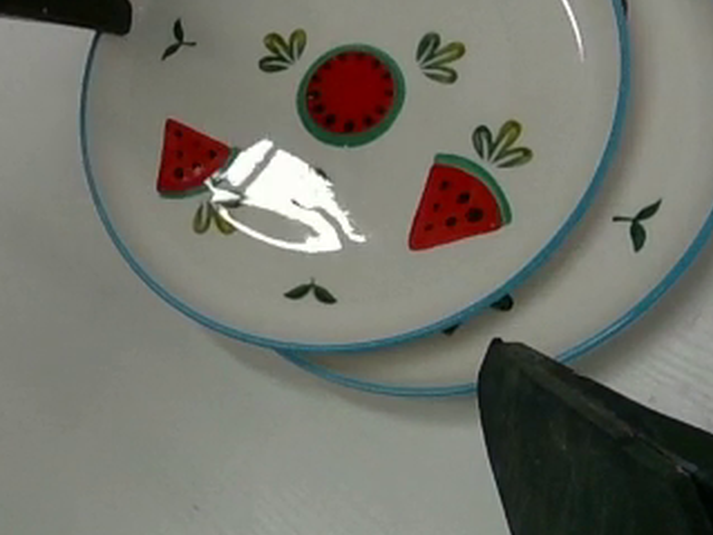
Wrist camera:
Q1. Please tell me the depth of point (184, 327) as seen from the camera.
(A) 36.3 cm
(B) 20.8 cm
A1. (A) 36.3 cm

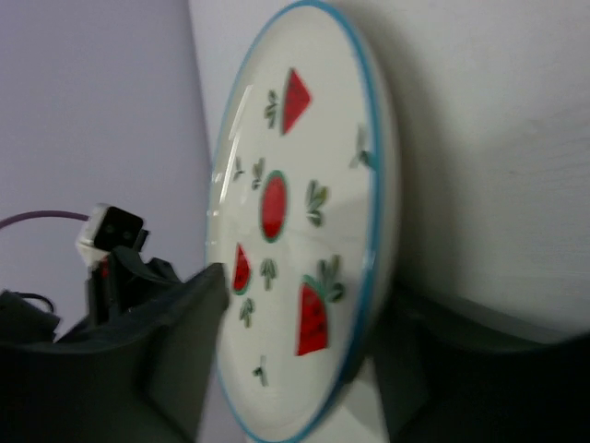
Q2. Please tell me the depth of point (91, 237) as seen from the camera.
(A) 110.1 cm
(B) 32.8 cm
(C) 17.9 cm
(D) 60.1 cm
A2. (B) 32.8 cm

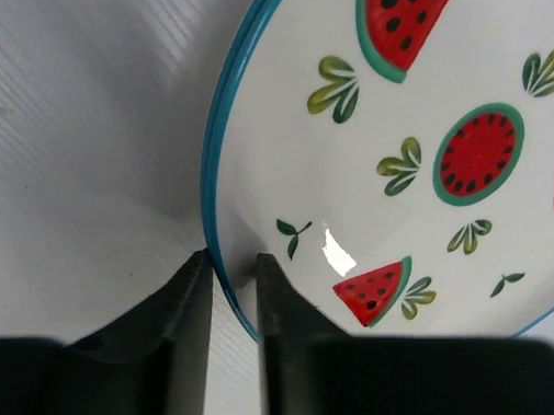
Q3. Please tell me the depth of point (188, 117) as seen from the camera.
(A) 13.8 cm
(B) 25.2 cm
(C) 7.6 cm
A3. (A) 13.8 cm

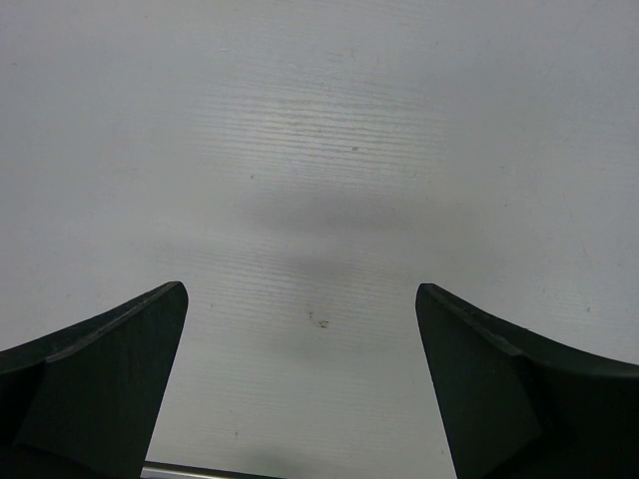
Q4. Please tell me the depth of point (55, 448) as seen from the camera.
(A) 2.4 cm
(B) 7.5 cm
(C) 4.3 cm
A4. (B) 7.5 cm

